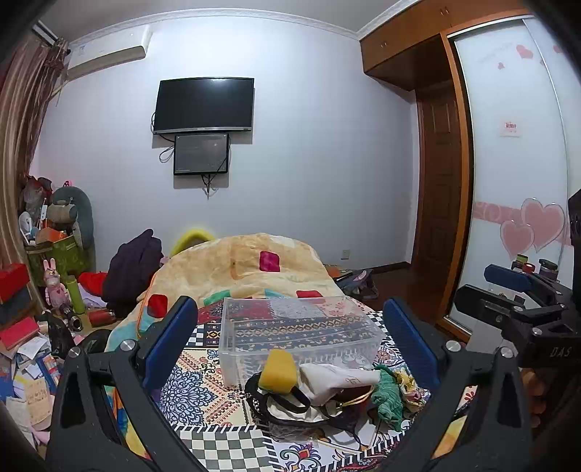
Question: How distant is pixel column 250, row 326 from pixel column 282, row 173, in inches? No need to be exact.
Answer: About 55 in

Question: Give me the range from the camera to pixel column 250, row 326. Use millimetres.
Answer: About 430 mm

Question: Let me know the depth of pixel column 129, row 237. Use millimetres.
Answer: About 1386 mm

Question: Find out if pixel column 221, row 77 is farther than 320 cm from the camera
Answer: Nope

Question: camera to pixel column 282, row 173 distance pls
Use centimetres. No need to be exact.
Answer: About 167 cm

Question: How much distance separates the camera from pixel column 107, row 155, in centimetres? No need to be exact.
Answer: About 119 cm

